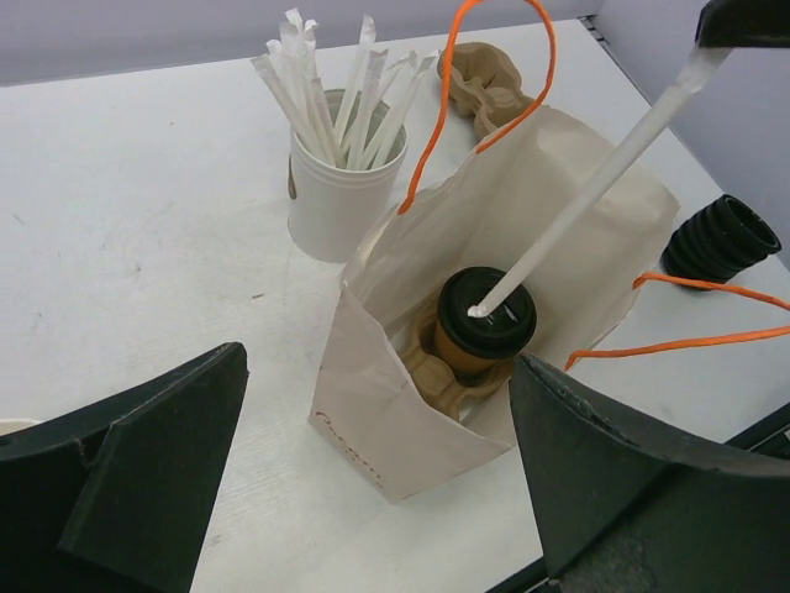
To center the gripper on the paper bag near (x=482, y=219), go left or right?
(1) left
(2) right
(2) right
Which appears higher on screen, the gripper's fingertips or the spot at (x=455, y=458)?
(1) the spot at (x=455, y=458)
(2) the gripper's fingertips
(2) the gripper's fingertips
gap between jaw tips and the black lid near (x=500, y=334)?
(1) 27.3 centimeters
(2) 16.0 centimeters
(1) 27.3 centimeters
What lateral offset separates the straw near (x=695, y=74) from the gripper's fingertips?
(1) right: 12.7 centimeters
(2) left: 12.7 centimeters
(1) right: 12.7 centimeters
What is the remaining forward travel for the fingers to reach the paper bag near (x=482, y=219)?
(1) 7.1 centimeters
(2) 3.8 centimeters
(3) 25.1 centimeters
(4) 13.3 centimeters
(3) 25.1 centimeters
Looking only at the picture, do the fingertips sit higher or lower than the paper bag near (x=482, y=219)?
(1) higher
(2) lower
(2) lower
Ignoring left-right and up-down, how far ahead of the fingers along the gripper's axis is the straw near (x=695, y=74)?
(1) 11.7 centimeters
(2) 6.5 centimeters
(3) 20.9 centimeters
(1) 11.7 centimeters
